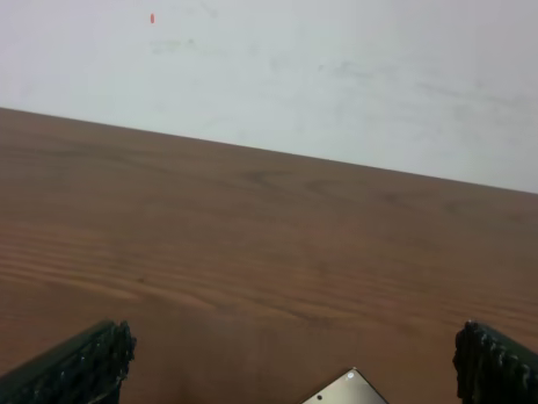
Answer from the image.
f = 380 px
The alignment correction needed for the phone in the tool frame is 0.036 m to the right and 0.155 m down.
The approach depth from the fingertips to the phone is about 0.101 m.
